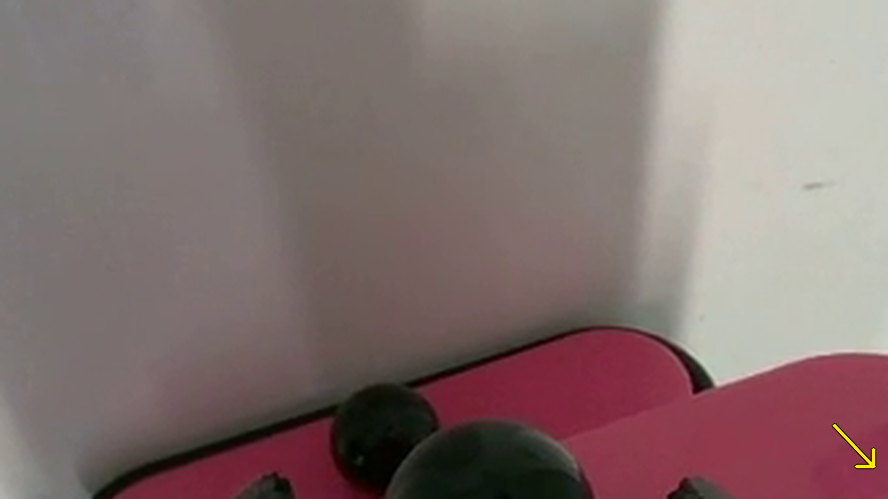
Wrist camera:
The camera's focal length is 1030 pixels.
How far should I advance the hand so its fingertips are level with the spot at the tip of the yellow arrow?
About 12 millimetres
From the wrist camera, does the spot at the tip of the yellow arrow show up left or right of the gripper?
Right
